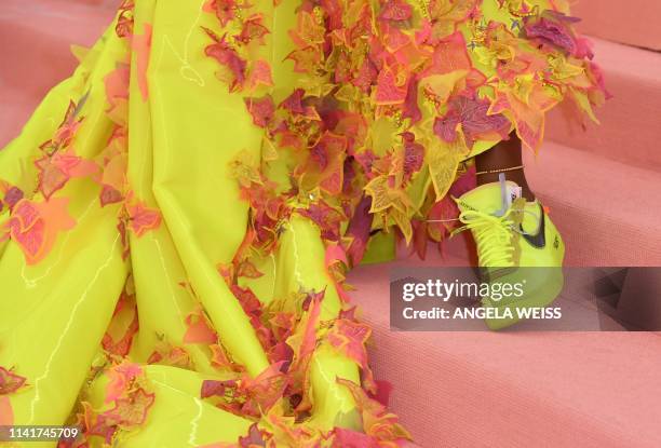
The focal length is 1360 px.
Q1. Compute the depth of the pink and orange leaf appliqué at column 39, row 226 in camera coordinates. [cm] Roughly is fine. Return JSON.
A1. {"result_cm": 196}

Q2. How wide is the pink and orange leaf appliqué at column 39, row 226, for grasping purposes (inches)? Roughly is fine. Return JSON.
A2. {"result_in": 4}

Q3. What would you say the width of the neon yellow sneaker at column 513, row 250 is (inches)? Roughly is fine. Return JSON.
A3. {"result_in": 5}

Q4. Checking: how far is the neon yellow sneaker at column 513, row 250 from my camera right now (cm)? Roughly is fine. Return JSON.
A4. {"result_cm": 189}

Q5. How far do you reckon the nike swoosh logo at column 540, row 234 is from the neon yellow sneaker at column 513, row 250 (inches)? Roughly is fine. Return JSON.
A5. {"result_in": 2}

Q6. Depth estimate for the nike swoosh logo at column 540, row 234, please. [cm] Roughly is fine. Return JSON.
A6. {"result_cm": 191}

